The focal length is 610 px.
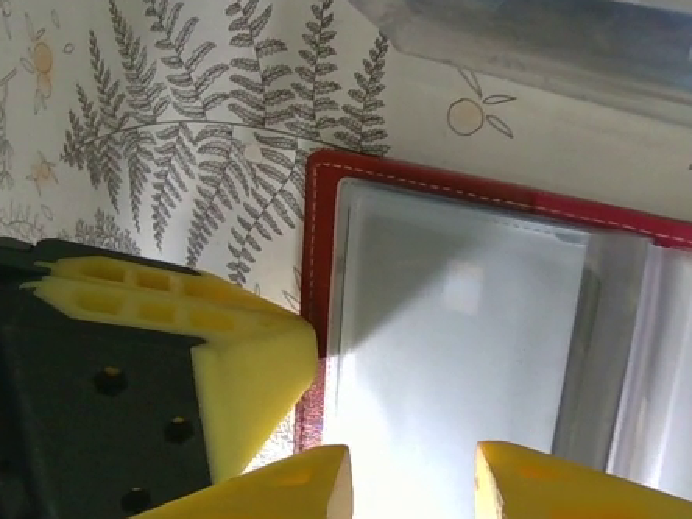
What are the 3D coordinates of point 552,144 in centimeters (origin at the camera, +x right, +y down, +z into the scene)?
(4.1, -2.3, 11.6)

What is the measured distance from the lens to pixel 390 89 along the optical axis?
0.454 ft

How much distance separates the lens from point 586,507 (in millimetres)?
69

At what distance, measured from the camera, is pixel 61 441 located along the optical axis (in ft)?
0.402

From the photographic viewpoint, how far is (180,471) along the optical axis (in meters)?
0.131

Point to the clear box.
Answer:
[558, 8]

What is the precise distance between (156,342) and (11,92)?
0.187 m

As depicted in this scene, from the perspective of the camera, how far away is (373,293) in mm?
144

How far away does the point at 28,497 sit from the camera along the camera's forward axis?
5.09 inches

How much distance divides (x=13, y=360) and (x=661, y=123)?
124mm

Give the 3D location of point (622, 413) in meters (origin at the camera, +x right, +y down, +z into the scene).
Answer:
(0.052, 0.029, 0.111)

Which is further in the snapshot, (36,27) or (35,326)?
(36,27)

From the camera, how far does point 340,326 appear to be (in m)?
0.154

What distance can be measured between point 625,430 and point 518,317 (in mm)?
29

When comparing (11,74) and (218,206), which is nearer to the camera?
(218,206)

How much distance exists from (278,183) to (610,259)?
91 mm

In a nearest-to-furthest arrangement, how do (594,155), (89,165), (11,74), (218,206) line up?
(594,155) → (218,206) → (89,165) → (11,74)

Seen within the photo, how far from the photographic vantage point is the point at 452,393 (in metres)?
0.134
